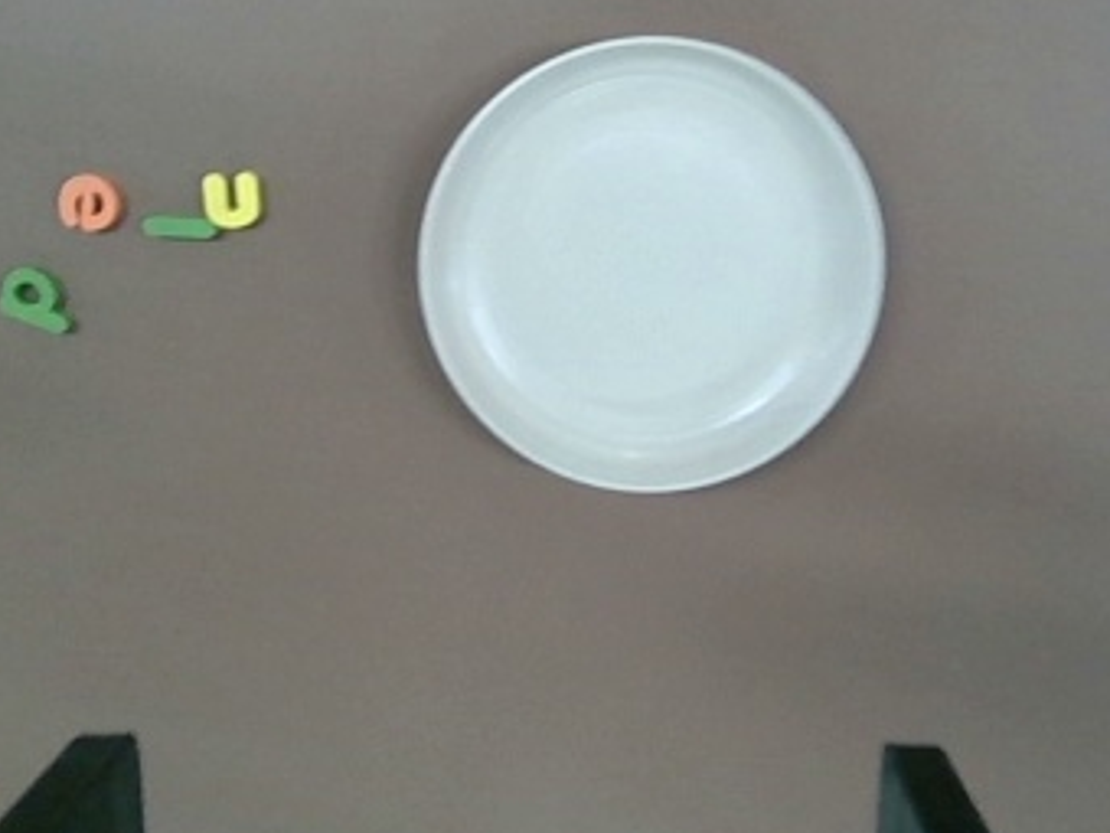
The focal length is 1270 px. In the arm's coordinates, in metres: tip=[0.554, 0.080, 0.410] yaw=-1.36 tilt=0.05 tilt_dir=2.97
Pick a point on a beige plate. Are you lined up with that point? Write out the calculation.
Beige plate: pixel (654, 259)
Where the gripper would land: (590, 296)
Gap right in the image: about 0.029 m
Gap up in the image: about 0.016 m
Image right, in the arm's axes = (cos(yaw), sin(yaw)) = (cos(-1.36), sin(-1.36)) = (0.209, -0.978)
Image up, in the arm's axes = (-sin(yaw), cos(yaw)) = (0.978, 0.209)
Move = gap right * image right + gap up * image up = 0.029 * (0.209, -0.978) + 0.016 * (0.978, 0.209) = (0.022, -0.025) m
Goal = tip + move = (0.554, 0.080) + (0.022, -0.025) = (0.576, 0.055) m
Length of the move = sqrt(0.022^2 + (-0.025)^2) = 0.033 m
Lined up (within 0.02 m)? 0.033 >= 0.02, so no
